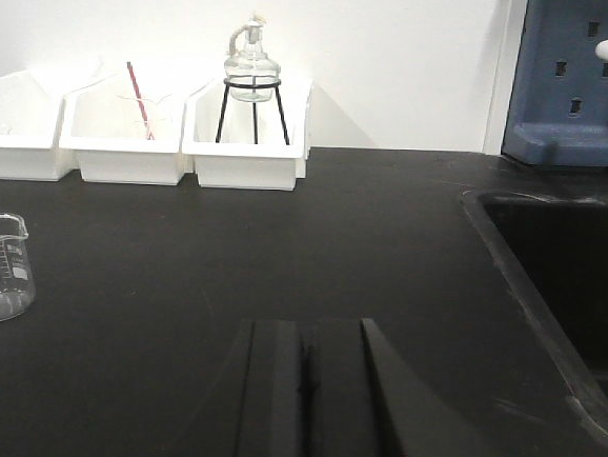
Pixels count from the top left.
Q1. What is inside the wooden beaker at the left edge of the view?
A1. The beaker is clear, not wooden, and looks empty.

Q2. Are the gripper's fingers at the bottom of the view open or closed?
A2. The gripper looks closed, with its fingers nearly together.

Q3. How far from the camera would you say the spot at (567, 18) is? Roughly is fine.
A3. Approx. 76 cm.

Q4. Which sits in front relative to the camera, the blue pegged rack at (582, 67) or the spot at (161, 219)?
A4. The spot at (161, 219).

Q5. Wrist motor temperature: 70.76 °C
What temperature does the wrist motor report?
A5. 70.76 °C

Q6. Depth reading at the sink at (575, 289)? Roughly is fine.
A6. Approx. 73 cm.

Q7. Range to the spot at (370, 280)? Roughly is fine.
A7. Approx. 51 cm.

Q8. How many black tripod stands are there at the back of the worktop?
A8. There is one black tripod stand.

